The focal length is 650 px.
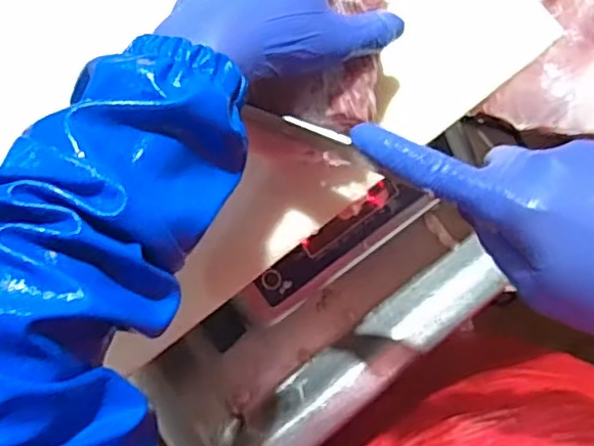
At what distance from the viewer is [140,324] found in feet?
0.872

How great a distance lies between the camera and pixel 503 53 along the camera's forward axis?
17.27 inches

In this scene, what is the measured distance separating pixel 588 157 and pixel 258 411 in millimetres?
342

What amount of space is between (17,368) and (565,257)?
0.221 meters

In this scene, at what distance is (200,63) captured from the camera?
0.283 m

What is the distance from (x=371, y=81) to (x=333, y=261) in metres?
0.181

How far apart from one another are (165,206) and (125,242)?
0.024 m

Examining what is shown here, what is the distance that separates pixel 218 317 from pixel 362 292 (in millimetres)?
123

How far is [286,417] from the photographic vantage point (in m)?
0.522

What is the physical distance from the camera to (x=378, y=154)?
330mm

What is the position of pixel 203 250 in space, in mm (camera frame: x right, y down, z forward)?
(-59, 15, 408)

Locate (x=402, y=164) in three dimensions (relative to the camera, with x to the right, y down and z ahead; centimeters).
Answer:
(5.1, -3.0, 32.4)

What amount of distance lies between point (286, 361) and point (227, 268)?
16.8 cm

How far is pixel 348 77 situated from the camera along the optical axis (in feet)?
1.213

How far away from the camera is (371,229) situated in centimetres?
51.4

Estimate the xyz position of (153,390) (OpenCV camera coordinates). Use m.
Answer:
(-0.111, 0.123, 0.513)

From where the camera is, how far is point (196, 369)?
0.530 m

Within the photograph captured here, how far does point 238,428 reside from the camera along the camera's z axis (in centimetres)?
52.4
